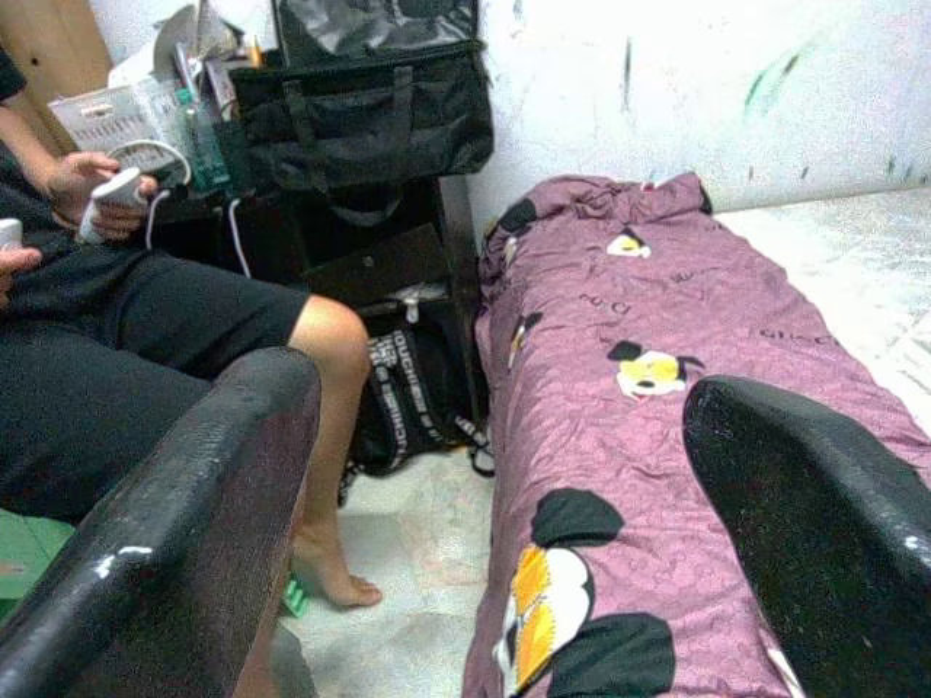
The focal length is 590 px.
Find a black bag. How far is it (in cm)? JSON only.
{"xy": [415, 396], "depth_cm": 128.3}
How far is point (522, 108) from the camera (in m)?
1.377
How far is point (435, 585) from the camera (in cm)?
104.2
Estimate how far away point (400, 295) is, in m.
1.219
